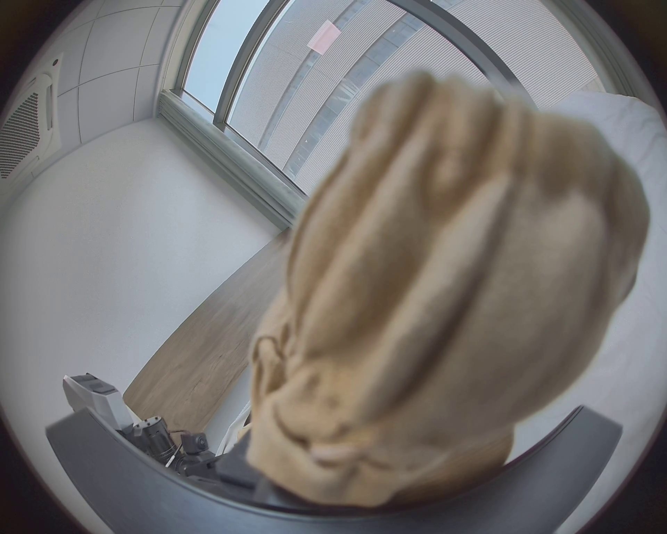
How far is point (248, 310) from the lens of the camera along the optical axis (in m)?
0.941

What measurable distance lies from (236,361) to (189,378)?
0.248 metres

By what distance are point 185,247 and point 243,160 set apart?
0.722m

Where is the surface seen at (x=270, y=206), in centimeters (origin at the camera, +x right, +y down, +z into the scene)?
(-47.3, -46.4, 128.3)

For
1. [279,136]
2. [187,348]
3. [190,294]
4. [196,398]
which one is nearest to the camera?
[196,398]

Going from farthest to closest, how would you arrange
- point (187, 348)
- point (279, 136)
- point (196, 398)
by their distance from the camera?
1. point (279, 136)
2. point (187, 348)
3. point (196, 398)

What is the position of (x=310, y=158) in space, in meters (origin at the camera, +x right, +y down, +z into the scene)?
(-0.165, -0.790, 1.174)

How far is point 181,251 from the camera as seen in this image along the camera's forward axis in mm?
890

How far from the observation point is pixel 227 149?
107.5 cm

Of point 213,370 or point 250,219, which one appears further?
point 250,219

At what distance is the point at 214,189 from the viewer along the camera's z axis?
3.930 ft

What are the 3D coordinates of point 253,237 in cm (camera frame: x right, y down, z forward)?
(-58.3, -22.2, 124.7)

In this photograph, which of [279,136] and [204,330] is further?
[279,136]

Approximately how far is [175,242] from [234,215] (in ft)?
1.538

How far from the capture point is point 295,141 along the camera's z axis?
1158 millimetres

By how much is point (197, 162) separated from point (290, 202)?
38.43 inches

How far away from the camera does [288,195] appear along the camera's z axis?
1.179m

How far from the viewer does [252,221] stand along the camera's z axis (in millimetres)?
1299

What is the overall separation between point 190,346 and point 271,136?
150.1 centimetres

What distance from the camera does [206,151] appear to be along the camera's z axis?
1141 millimetres

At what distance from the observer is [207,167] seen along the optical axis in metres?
1.220

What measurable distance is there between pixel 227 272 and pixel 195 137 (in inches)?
48.63

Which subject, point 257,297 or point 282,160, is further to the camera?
point 282,160
